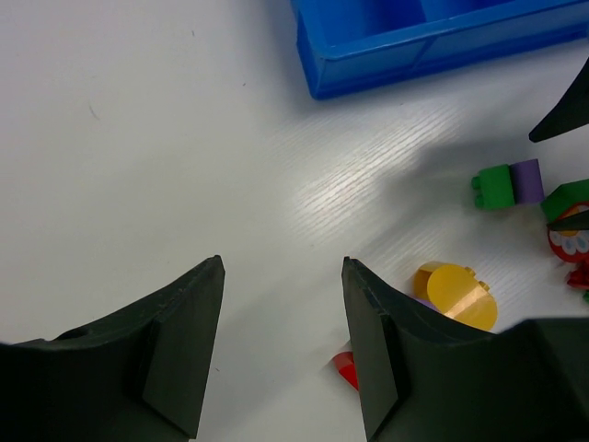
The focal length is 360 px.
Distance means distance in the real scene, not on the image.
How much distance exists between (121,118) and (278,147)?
13.5 cm

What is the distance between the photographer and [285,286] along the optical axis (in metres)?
0.302

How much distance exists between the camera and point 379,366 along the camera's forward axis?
86 mm

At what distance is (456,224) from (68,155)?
1.099 ft

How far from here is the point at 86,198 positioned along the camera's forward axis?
29.9 centimetres

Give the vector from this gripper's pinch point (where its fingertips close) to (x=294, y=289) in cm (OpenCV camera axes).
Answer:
(0.4, 3.8, 15.3)

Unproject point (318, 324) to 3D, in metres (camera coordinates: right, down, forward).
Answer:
(0.017, 0.086, 0.301)

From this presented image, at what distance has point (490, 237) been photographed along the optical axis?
1.025 ft

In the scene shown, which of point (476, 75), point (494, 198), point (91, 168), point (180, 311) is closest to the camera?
point (180, 311)

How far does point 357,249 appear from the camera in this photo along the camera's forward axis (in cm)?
30.6

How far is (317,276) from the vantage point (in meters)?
0.303

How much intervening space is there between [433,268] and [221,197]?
7.21 inches

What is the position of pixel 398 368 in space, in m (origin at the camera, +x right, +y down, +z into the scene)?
(0.020, 0.029, 0.071)

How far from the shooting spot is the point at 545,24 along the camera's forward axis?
0.918ft

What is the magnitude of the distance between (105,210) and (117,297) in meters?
0.073

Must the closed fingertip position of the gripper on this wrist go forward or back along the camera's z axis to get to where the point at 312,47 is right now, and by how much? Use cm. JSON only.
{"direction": "forward", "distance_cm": 8.5}

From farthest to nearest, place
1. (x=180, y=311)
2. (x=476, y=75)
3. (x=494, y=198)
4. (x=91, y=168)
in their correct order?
(x=476, y=75) → (x=91, y=168) → (x=494, y=198) → (x=180, y=311)

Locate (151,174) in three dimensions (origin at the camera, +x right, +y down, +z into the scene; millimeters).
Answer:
(-123, -39, 302)

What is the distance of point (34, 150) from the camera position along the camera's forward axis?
299mm

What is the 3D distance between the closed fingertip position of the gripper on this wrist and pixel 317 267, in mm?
158

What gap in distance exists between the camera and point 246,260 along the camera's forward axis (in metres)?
0.301

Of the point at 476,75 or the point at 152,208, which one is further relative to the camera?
the point at 476,75

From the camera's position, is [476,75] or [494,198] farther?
[476,75]

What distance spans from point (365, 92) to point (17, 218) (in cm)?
31.3

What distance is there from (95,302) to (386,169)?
26.7 centimetres

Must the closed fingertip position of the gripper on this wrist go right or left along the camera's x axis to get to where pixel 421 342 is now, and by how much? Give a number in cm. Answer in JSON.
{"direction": "right", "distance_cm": 2.8}

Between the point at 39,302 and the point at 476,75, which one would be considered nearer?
the point at 39,302
